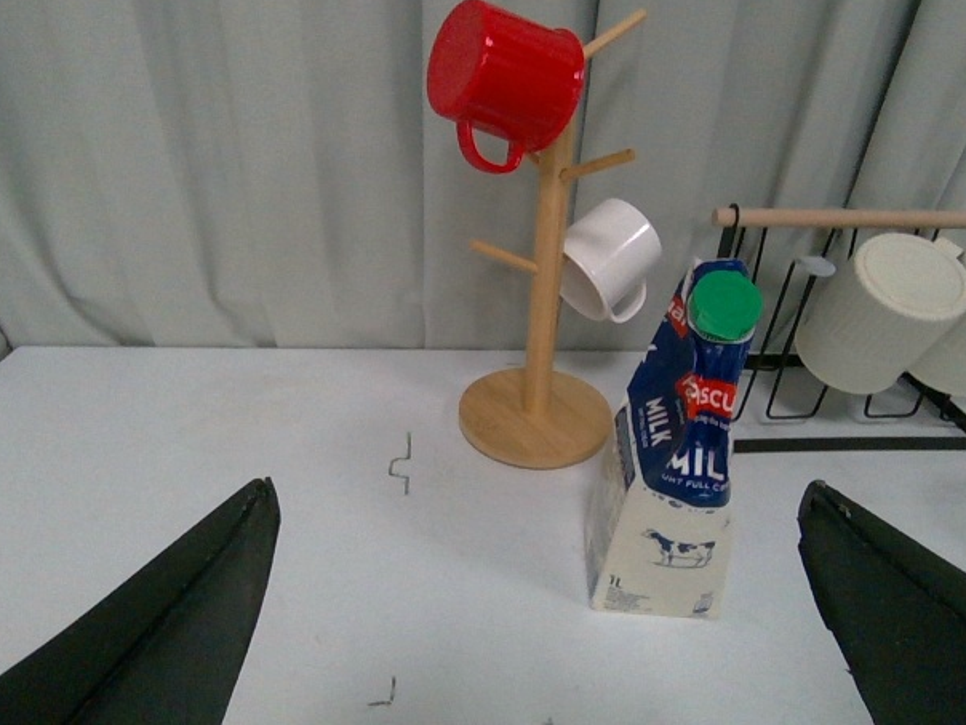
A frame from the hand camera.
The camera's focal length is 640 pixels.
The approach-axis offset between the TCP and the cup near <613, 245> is 356 millimeters.
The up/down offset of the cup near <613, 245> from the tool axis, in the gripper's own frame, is 94 millimeters down.
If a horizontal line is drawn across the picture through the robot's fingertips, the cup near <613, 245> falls above it.
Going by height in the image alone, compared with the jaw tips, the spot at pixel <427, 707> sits lower.
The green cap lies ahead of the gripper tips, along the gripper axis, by 174 millimeters.
